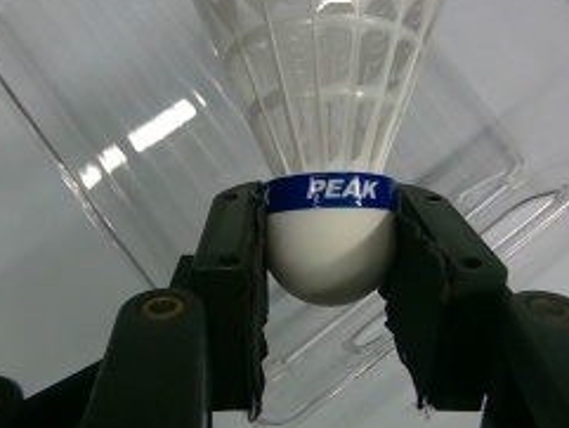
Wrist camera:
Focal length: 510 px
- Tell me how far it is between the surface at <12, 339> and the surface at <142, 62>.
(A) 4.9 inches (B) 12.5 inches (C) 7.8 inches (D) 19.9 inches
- (A) 4.9 inches
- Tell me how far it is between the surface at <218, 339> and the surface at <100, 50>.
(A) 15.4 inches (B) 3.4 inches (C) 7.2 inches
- (C) 7.2 inches
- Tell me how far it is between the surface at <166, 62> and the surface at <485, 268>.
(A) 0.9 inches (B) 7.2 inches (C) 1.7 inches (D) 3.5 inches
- (B) 7.2 inches
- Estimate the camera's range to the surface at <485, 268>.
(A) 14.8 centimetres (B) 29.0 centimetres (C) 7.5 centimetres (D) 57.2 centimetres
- (C) 7.5 centimetres
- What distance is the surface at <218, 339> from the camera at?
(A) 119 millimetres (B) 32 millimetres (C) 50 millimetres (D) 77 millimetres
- (D) 77 millimetres
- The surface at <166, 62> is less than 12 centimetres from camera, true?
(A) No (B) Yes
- (A) No
